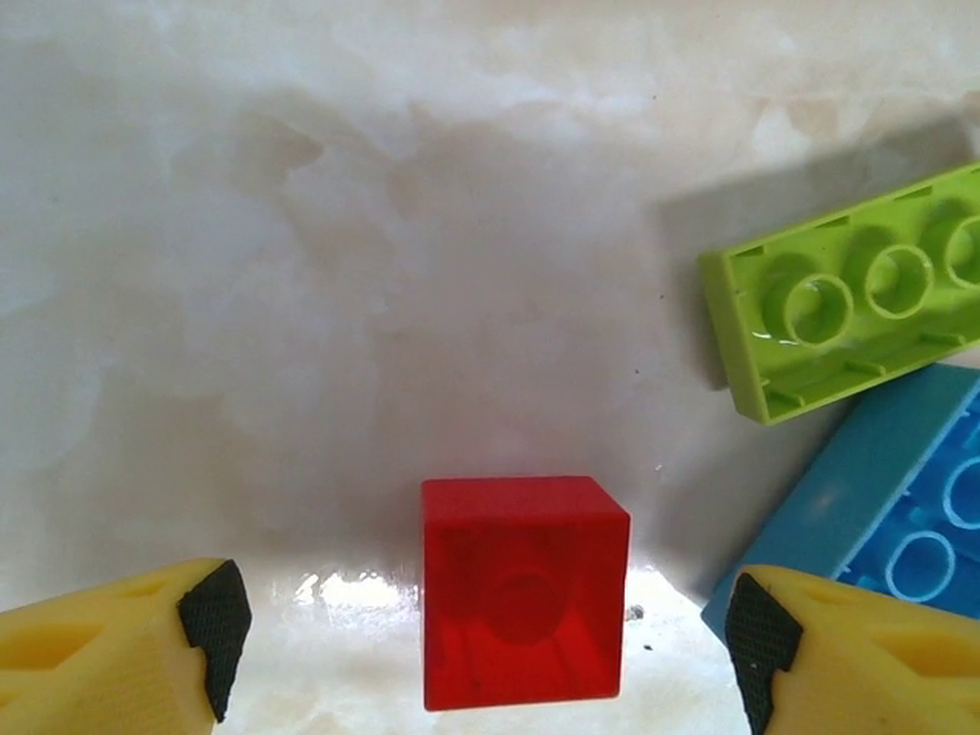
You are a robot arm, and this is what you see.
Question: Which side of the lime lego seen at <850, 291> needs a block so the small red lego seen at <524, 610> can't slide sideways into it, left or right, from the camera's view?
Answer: Left.

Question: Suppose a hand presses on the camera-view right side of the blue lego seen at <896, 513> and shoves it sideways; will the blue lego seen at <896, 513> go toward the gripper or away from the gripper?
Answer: Toward the gripper.

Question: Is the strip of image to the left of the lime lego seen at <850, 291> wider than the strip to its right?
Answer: Yes.

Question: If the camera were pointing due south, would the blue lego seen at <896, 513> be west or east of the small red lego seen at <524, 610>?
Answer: West.

